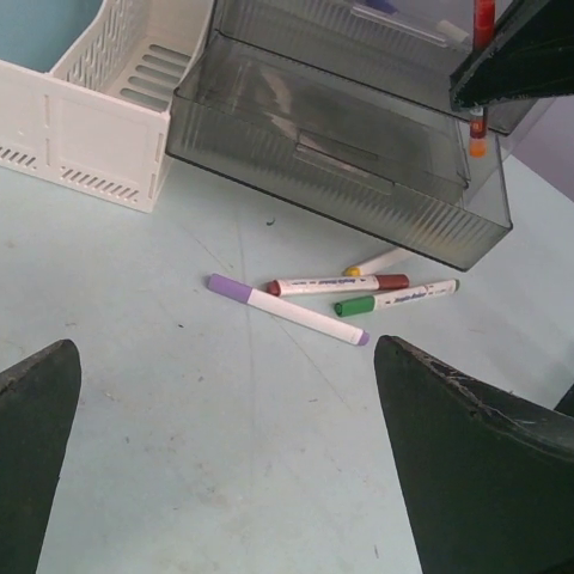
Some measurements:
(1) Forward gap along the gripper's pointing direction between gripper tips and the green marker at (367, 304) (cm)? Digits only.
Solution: 16
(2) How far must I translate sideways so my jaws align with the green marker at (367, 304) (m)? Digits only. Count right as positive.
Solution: 0.11
